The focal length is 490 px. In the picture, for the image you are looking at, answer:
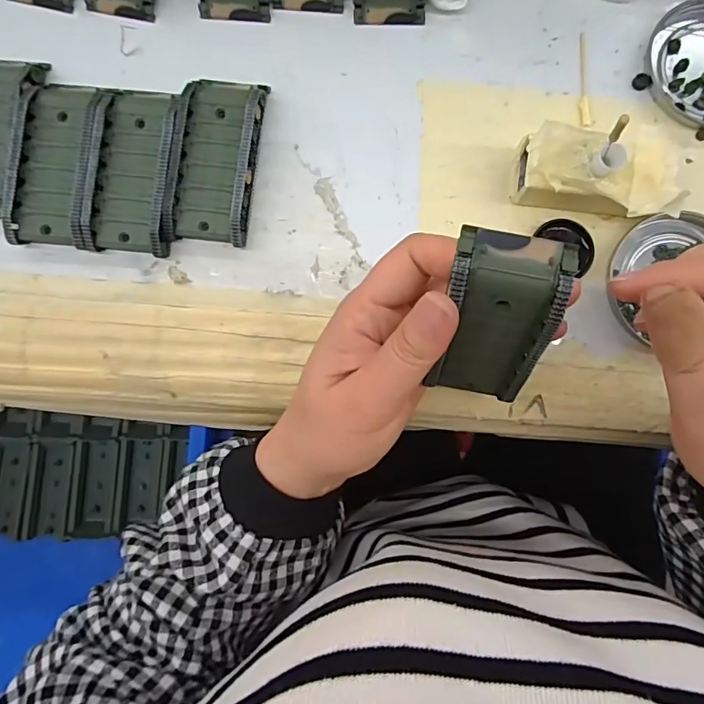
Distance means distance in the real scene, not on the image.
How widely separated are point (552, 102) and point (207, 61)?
0.688ft

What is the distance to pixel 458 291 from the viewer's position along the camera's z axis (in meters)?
0.175

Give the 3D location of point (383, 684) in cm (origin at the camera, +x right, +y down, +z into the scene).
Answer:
(1.2, 11.0, 18.0)

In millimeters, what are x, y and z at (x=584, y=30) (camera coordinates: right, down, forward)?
(140, -195, 262)

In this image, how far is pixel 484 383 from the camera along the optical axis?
9.27 inches

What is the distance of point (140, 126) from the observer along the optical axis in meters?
0.284

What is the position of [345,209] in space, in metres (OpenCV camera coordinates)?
(-0.003, -0.085, 0.283)

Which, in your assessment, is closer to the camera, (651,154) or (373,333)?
(373,333)

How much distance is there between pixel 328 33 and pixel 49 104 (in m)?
0.165

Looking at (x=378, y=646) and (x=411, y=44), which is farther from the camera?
(x=411, y=44)

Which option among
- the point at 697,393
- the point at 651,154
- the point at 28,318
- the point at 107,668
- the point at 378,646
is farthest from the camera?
the point at 28,318

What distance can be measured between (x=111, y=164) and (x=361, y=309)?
18.2 cm

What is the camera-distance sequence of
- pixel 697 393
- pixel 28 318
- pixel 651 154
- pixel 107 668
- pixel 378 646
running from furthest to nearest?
1. pixel 28 318
2. pixel 107 668
3. pixel 651 154
4. pixel 378 646
5. pixel 697 393

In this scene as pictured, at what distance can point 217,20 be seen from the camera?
0.292m

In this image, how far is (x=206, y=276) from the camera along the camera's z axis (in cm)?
29.5

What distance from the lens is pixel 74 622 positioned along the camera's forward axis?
306mm

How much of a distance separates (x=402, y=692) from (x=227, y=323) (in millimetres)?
189

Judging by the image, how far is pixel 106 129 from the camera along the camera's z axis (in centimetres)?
28.3

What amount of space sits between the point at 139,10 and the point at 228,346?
0.692 ft

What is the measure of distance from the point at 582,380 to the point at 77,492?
510mm

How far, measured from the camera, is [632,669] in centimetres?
18.6

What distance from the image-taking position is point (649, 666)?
0.614 feet

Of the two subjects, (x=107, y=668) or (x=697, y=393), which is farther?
(x=107, y=668)
